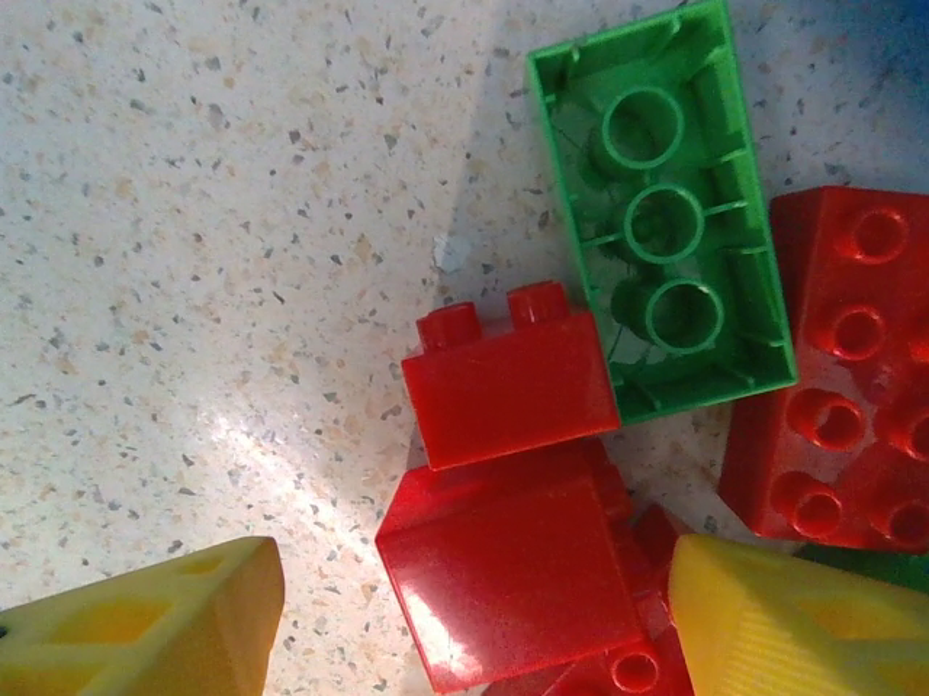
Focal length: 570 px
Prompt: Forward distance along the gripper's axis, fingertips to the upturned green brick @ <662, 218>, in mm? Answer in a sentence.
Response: In the gripper's forward direction, the gap from the tips to the upturned green brick @ <662, 218> measures 35 mm.

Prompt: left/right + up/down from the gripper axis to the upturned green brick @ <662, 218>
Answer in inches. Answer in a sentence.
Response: To line the gripper up with the upturned green brick @ <662, 218> in its own frame, it should move 1.3 in right and 1.9 in up.

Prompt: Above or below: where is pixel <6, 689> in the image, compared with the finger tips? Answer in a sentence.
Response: In the image, pixel <6, 689> is below the finger tips.

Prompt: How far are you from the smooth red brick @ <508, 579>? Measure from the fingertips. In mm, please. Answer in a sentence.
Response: Measured at the fingertips, my distance to the smooth red brick @ <508, 579> is 7 mm.

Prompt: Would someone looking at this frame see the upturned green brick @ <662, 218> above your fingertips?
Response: Yes.

